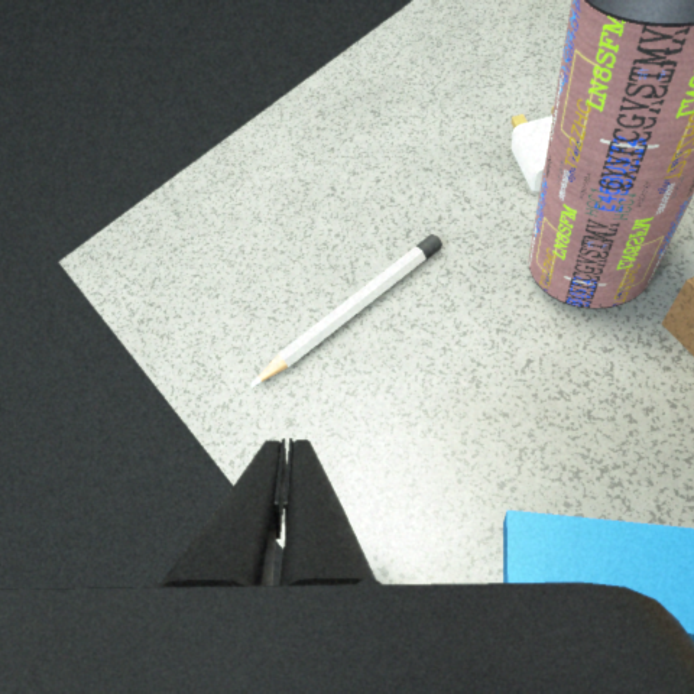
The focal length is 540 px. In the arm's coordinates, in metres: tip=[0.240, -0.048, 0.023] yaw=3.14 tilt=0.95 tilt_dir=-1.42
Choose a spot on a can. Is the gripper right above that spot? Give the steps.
Can: at (635, 135)
Going straight down, the gripper lands at: (338, 519)
Offset right in the picture ≈ 0.113 m
Offset up in the picture ≈ 0.084 m
Picture right, in the arm's axes = (cos(yaw), sin(yaw)) = (cos(3.14), sin(3.14)) = (-1.000, 0.002)
Picture up, in the arm's axes = (-sin(yaw), cos(yaw)) = (-0.002, -1.000)
Move = offset right * picture right + offset up * picture up = 0.113 * (-1.000, 0.002) + 0.084 * (-0.002, -1.000) = (-0.113, -0.084) m
Goal = tip + move = (0.240, -0.048) + (-0.113, -0.084) = (0.127, -0.132) m
Length of the move = sqrt((-0.113)^2 + (-0.084)^2) = 0.141 m
Lined up (within 0.02 m)? 0.141 >= 0.02, so no
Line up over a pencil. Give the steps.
Pencil: at (352, 307)
Going straight down, the gripper lands at: (338, 519)
Offset right in the picture ≈ 0.012 m
Offset up in the picture ≈ 0.098 m
Picture right, in the arm's axes = (cos(yaw), sin(yaw)) = (cos(3.14), sin(3.14)) = (-1.000, 0.002)
Picture up, in the arm's axes = (-sin(yaw), cos(yaw)) = (-0.002, -1.000)
Move = offset right * picture right + offset up * picture up = 0.012 * (-1.000, 0.002) + 0.098 * (-0.002, -1.000) = (-0.012, -0.098) m
Goal = tip + move = (0.240, -0.048) + (-0.012, -0.098) = (0.228, -0.146) m
Length of the move = sqrt((-0.012)^2 + (-0.098)^2) = 0.099 m
Lined up before the move (within 0.02 m)? 0.099 >= 0.02, so no
